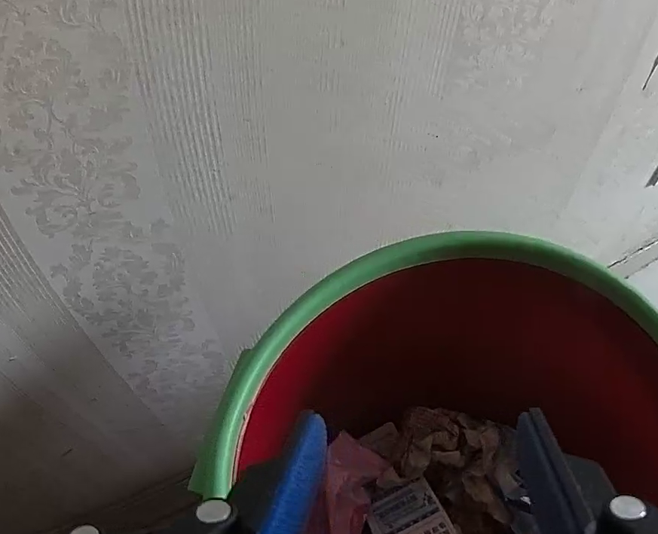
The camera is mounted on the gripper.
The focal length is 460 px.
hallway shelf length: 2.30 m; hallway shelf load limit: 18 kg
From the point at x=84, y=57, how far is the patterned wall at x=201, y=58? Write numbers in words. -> six centimetres
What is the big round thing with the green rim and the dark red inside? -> A trash bin
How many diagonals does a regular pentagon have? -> A regular pentagon has five diagonals.
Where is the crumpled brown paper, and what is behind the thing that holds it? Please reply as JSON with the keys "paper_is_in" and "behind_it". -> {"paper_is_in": "bin", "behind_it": "wall"}
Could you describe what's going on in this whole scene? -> A gripper with blue and dark fingers is positioned over a round container with a green rim and a red interior. Crumpled brown paper, some pinkish-red plastic and other litter lie inside it. Behind it is a pale wall with a leafy scroll pattern and ribbed stripes.
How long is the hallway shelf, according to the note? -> 2.30 m
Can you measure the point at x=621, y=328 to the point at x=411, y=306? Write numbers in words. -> twelve centimetres
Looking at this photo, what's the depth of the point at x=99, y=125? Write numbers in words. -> nineteen centimetres
